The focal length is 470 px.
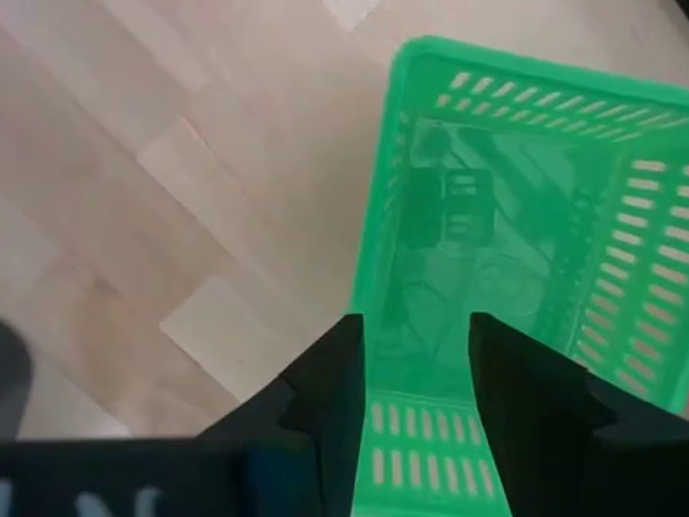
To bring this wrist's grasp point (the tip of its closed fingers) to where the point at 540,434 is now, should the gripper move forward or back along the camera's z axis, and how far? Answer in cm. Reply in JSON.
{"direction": "back", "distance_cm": 3.9}

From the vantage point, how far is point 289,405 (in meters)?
0.063

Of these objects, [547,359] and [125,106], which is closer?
[547,359]

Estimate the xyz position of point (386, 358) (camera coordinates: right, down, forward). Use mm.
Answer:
(19, 43, 202)

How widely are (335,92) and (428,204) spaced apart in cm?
5.7

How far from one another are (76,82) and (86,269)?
73 mm

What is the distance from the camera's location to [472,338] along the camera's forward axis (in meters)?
0.104

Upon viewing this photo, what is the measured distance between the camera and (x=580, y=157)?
0.178 m

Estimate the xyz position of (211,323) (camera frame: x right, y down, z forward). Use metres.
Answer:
(-0.056, 0.028, 0.202)

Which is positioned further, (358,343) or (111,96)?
(111,96)

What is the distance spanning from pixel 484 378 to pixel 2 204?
200 millimetres

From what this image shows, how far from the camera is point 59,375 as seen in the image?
210 mm

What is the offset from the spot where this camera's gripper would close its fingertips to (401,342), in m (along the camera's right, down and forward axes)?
(0.006, 0.017, 0.091)

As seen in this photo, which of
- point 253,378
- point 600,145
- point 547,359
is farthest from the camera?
point 253,378

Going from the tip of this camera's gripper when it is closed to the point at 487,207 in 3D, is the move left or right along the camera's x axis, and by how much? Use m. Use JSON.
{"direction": "right", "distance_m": 0.039}

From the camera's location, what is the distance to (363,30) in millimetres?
174

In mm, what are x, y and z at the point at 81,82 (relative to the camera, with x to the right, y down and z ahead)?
(-100, -67, 184)

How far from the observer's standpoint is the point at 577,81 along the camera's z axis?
11.7 centimetres

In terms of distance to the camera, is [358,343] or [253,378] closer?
[358,343]

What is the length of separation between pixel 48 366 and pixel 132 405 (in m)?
0.039

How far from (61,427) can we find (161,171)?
0.412 feet

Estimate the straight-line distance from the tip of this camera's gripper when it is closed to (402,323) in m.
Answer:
0.090

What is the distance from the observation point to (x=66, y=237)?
19.7 cm

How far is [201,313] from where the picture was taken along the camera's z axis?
202 mm

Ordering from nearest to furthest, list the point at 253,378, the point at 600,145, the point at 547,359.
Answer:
the point at 547,359 < the point at 600,145 < the point at 253,378

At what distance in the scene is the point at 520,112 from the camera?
0.154 meters

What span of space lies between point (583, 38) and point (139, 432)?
0.248 meters
